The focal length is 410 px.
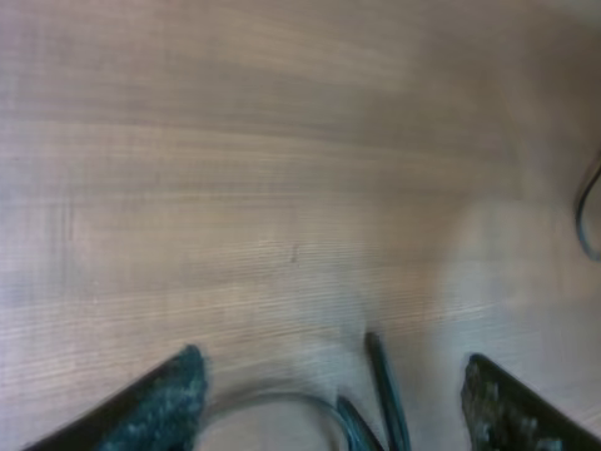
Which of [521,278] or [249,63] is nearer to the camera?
[249,63]

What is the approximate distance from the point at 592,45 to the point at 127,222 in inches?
26.82

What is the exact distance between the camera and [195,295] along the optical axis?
0.25 m

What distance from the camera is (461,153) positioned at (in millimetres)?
380

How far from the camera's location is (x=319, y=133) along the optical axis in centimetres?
31.3

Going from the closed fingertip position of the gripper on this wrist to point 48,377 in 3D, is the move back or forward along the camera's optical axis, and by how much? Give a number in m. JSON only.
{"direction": "forward", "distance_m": 0.116}

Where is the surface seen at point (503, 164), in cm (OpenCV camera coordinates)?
(21.4, -6.4, 40.7)

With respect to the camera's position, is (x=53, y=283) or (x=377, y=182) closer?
(x=53, y=283)

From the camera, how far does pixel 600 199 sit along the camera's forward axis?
0.48m

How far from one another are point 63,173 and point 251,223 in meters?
0.11

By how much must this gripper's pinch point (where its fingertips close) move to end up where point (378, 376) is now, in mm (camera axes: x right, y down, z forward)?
(48, 75, 194)

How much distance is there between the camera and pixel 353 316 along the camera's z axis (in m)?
0.29

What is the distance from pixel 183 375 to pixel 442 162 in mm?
335

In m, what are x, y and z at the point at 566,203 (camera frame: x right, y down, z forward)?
(0.311, -0.026, 0.444)

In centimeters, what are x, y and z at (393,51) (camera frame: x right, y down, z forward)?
(8.7, -16.1, 36.9)

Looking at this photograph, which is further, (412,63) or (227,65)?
(412,63)

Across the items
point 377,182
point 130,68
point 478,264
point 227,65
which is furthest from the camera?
point 478,264

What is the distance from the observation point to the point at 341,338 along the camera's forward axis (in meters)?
0.28

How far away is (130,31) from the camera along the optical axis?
0.876ft

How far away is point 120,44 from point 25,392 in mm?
202

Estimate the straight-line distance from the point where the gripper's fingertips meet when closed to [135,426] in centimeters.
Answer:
4.5

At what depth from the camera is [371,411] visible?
0.28m

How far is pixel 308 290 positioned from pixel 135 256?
11.0 centimetres

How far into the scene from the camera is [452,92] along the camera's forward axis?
394mm

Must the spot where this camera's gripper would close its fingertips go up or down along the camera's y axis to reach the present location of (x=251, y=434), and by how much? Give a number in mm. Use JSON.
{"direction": "down", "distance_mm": 90}

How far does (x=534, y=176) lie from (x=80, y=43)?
0.43m

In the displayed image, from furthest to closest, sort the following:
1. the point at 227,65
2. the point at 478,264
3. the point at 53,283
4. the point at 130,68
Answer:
1. the point at 478,264
2. the point at 227,65
3. the point at 130,68
4. the point at 53,283
